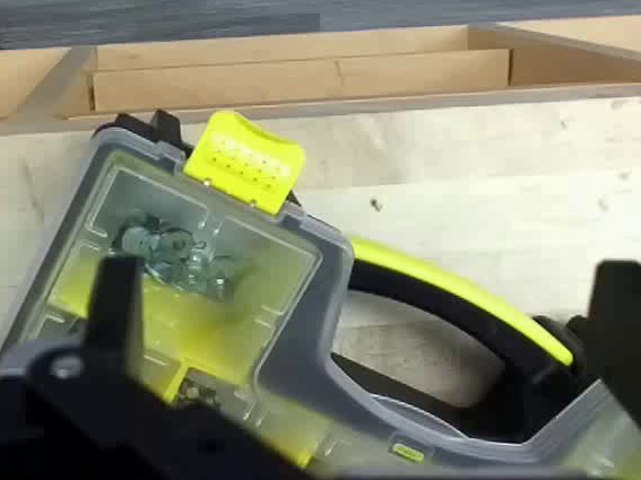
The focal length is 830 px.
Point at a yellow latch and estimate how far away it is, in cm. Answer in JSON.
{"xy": [249, 162], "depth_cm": 37.4}
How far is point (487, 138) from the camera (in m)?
0.496
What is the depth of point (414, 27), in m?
1.309
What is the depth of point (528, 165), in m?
0.502
